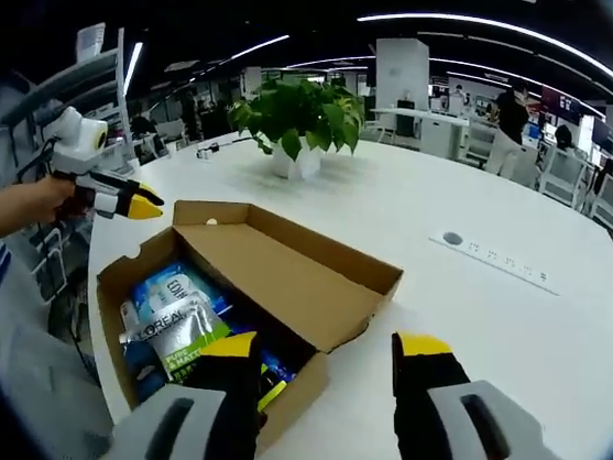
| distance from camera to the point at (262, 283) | 22.8cm |
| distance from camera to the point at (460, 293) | 27.1cm |
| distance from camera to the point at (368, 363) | 21.3cm |
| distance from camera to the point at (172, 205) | 60.5cm |
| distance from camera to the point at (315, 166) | 67.2cm |
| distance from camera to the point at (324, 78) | 532.3cm |
